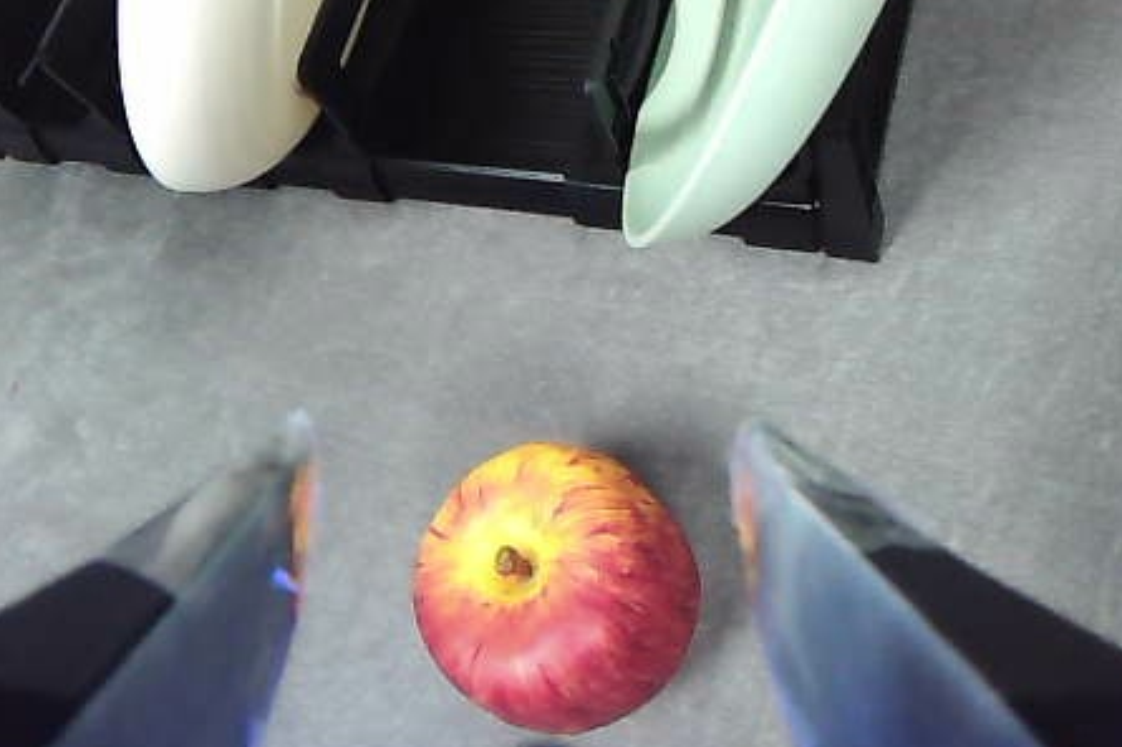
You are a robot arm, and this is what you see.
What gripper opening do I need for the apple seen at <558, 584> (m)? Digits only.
0.071
